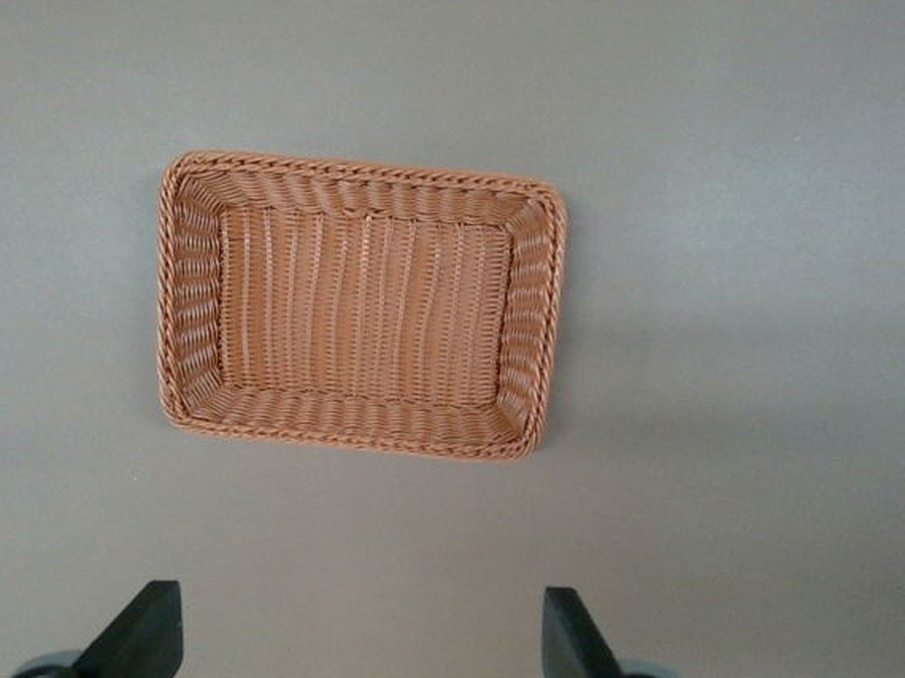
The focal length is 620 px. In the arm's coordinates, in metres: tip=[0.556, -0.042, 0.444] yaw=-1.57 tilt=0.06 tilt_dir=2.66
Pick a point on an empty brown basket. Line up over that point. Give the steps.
Empty brown basket: pixel (365, 167)
Where the gripper would land: (405, 386)
Error right in the image ≈ -0.028 m
Error up in the image ≈ 0.193 m
Image right, in the arm's axes = (cos(yaw), sin(yaw)) = (cos(-1.57), sin(-1.57)) = (0.001, -1.000)
Image up, in the arm's axes = (-sin(yaw), cos(yaw)) = (1.000, 0.001)
Move = error right × image right + error up × image up = -0.028 × (0.001, -1.000) + 0.193 × (1.000, 0.001) = (0.193, 0.028) m
Goal = tip + move = (0.556, -0.042) + (0.193, 0.028) = (0.749, -0.014) m
Distance to move = √(0.193² + 0.028²) = 0.195 m
Lined up before the move (within 0.02 m)? 0.195 ≥ 0.02, so no
